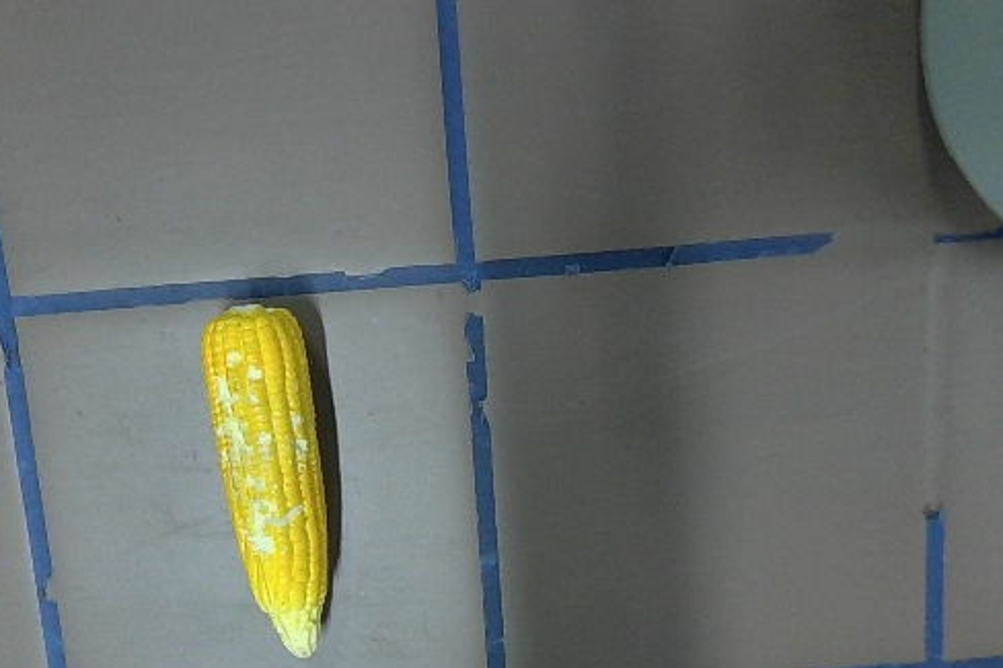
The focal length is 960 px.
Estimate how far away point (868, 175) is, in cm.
46.9
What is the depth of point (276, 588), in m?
0.466
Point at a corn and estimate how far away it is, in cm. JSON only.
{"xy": [253, 352], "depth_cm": 44.0}
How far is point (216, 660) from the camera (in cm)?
51.6
